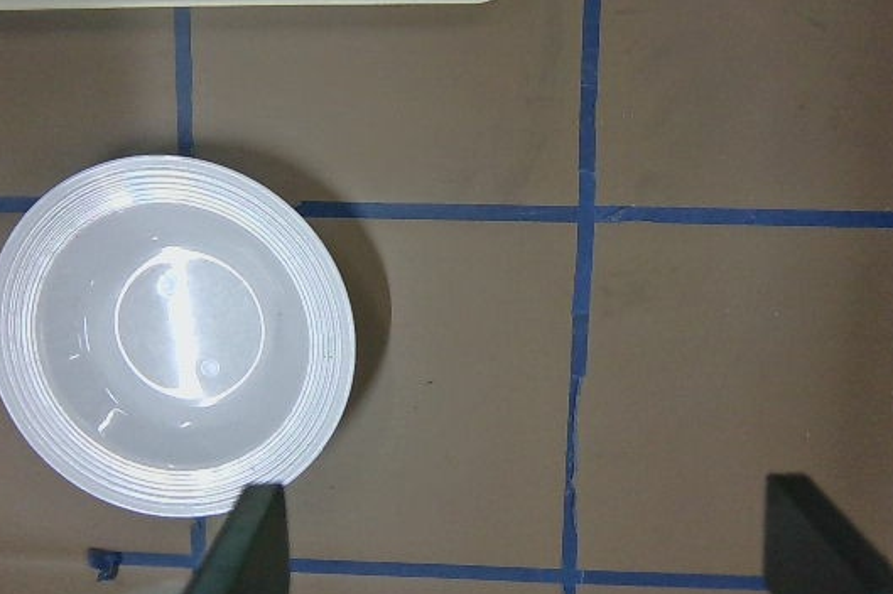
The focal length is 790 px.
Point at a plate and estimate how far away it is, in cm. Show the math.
Pixel: (167, 333)
Edge pixels: (7, 411), (331, 258)
Size in the image = sqrt((331 - 7)^2 + (411 - 258)^2) = 358 px
Real size ≈ 22.2 cm
Depth = focal length * real size / size in the image = 790 * 22.2 / 358 = 49.0 cm
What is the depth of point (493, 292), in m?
0.487
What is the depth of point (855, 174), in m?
0.467
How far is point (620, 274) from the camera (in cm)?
48.2
